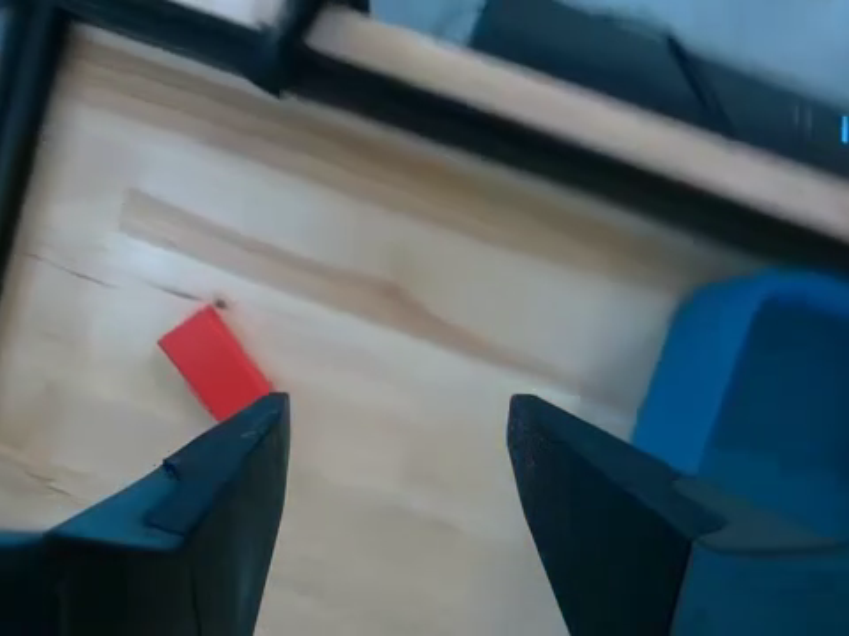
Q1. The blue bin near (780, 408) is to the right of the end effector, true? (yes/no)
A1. yes

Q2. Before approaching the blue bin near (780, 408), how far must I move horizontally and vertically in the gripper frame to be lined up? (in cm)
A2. 20.5cm right and 8.4cm down

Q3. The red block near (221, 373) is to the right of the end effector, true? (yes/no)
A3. no

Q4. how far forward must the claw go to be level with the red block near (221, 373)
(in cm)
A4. 16.7cm

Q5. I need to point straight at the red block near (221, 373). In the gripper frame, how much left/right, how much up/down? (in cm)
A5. 7.9cm left and 6.7cm down

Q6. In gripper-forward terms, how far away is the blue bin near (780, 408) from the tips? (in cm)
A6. 16.1cm

